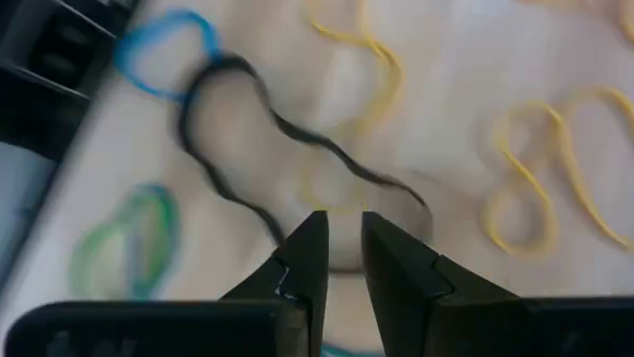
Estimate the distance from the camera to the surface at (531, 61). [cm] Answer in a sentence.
The surface at (531, 61) sits about 15.8 centimeters away.
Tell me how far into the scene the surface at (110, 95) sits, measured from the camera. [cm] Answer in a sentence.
The camera is 21.8 centimeters from the surface at (110, 95).
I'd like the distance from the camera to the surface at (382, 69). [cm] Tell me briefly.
About 17.6 centimeters from the camera.
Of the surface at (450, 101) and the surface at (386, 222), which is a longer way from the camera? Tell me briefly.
Farther: the surface at (450, 101)
